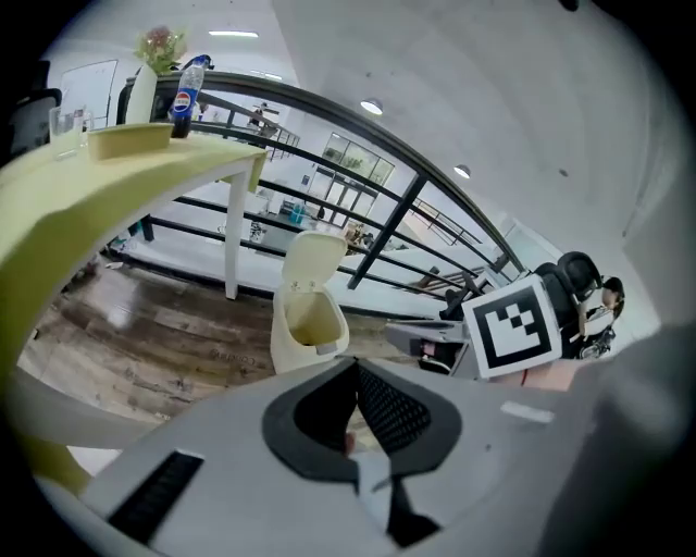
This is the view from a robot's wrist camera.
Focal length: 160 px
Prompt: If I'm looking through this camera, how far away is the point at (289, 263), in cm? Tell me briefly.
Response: 47.5 cm or so.

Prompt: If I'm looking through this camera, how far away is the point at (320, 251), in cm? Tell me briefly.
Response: 49.2 cm or so.

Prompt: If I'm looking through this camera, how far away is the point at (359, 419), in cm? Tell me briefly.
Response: 63.9 cm or so.

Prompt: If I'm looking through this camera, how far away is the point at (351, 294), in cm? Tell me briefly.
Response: 114.4 cm or so.

